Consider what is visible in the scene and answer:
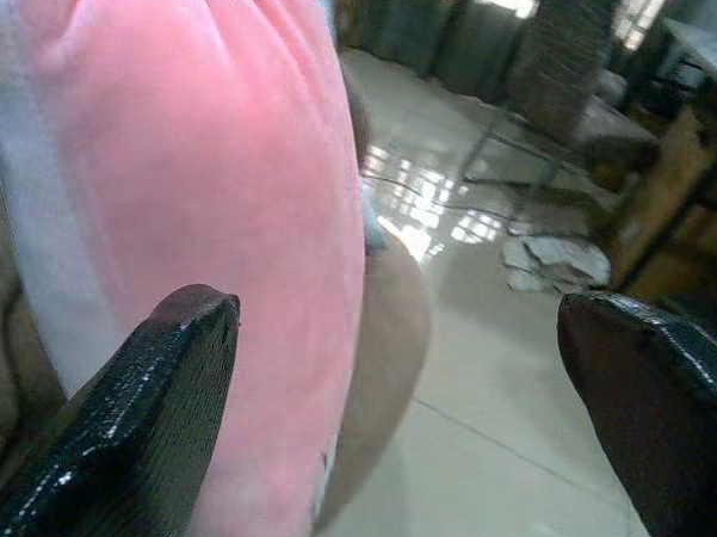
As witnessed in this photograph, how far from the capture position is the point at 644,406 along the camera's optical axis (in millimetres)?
75

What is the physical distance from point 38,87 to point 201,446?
12.8 centimetres

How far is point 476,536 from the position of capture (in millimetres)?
821

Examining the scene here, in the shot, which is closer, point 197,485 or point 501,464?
point 197,485

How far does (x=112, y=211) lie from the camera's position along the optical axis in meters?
0.165

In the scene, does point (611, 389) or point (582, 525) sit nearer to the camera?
point (611, 389)

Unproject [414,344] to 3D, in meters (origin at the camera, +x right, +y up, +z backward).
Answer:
(0.075, -0.101, -0.640)

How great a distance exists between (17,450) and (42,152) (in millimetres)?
391

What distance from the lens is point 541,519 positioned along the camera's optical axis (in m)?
0.860

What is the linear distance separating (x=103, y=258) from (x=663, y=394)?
0.168 meters

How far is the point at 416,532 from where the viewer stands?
80.9 centimetres

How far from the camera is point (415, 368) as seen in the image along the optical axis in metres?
0.619

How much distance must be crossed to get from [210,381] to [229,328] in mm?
14

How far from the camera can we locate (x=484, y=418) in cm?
98.0

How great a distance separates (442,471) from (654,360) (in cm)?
89.3

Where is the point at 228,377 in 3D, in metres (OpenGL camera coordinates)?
(-0.027, -0.023, -0.102)

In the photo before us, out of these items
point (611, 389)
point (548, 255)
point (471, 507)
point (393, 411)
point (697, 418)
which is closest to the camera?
point (697, 418)

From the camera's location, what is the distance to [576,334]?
99mm

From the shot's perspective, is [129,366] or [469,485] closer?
[129,366]

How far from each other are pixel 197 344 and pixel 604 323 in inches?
2.80

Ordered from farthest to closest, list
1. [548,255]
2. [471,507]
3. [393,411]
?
[548,255], [471,507], [393,411]

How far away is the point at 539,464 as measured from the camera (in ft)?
3.061

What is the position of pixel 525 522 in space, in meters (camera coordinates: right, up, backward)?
(0.297, -0.451, -0.852)
